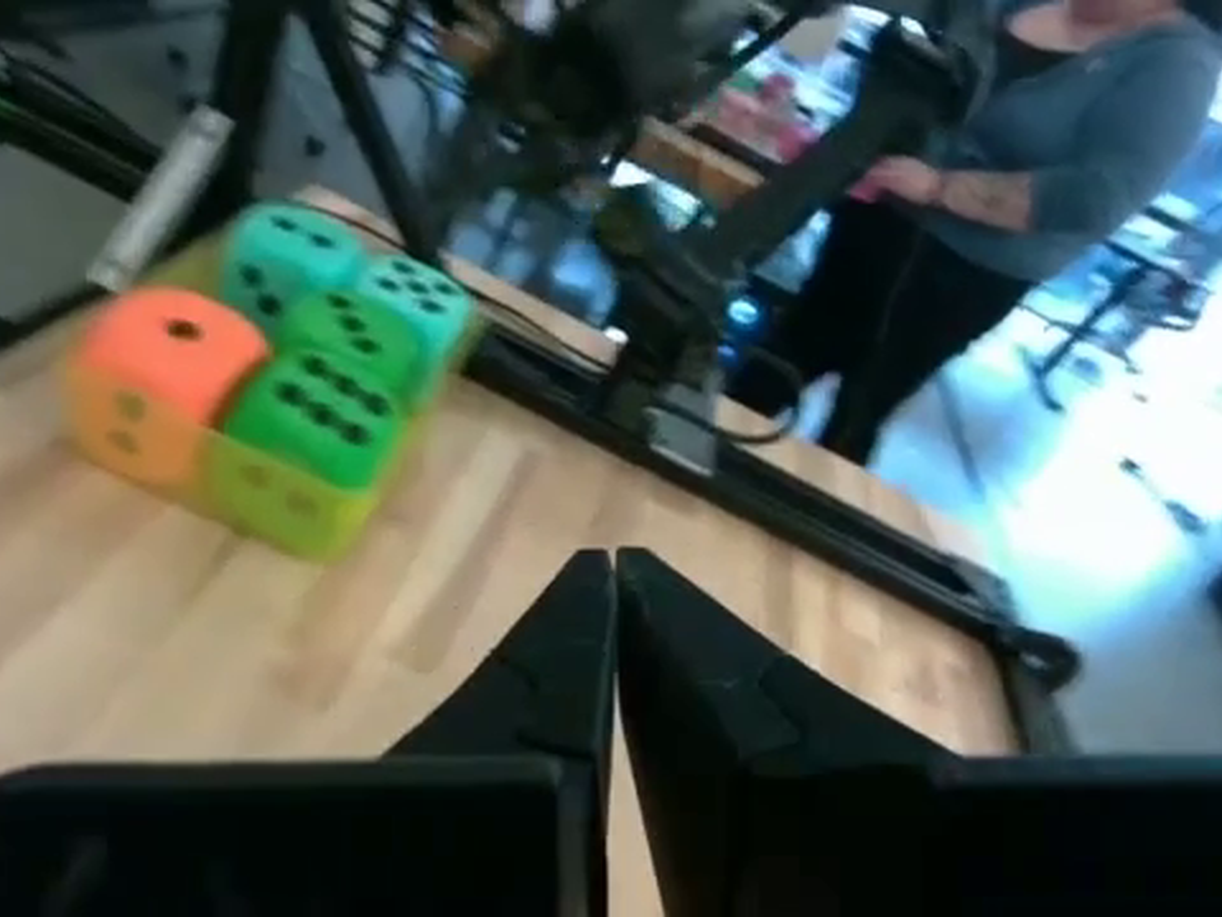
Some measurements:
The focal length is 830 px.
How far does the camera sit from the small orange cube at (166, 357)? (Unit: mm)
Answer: 423 mm
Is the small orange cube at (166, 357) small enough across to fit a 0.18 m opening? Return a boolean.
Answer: True
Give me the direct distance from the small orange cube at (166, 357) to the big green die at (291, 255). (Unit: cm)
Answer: 15.4 cm
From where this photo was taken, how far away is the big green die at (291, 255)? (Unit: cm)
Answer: 55.1 cm
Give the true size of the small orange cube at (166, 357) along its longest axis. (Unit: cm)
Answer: 10.6 cm
